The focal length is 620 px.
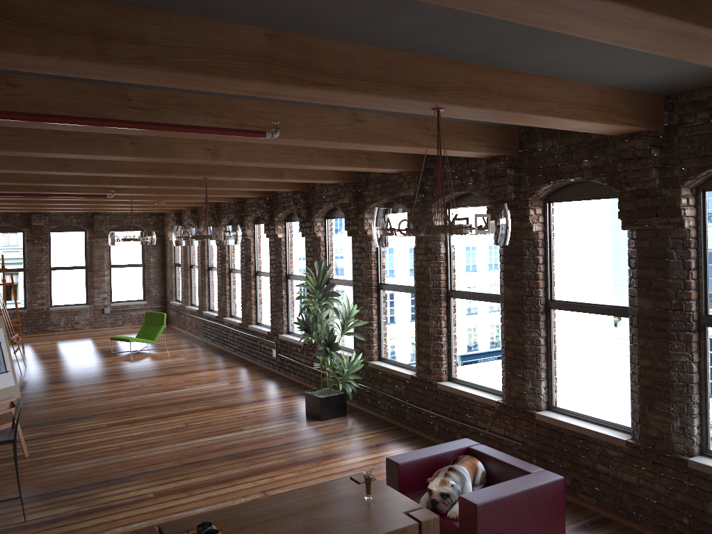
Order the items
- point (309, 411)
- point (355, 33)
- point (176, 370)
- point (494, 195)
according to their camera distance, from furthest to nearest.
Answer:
point (176, 370) → point (309, 411) → point (494, 195) → point (355, 33)

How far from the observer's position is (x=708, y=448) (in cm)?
459

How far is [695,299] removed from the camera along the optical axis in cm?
461

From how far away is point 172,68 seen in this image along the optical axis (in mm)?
2726

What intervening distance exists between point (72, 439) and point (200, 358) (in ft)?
16.3

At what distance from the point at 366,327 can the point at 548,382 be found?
305cm

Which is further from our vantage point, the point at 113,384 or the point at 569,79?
the point at 113,384

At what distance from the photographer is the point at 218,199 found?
1190 cm

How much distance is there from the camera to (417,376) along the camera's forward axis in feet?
24.3

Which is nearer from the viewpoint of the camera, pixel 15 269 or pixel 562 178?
pixel 562 178

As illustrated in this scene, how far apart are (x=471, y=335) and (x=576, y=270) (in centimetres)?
160

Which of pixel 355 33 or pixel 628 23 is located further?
pixel 355 33

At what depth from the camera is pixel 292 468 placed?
6.37 meters

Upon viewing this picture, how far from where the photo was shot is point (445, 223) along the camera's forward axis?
3246mm

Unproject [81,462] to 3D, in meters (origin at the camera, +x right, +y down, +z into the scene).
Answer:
(-2.97, 2.42, 6.65)

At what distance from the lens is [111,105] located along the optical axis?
13.0 ft

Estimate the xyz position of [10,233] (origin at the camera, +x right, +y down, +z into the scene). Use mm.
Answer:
(-8837, -134, 15735)

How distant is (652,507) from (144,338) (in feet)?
36.5

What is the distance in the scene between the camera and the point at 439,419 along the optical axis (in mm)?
7046

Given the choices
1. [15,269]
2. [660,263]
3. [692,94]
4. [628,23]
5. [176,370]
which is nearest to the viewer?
[628,23]

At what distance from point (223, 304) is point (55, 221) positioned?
594 centimetres

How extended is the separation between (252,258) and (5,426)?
592 centimetres

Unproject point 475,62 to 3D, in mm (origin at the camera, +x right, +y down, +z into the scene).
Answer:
(701, -1036, 3620)
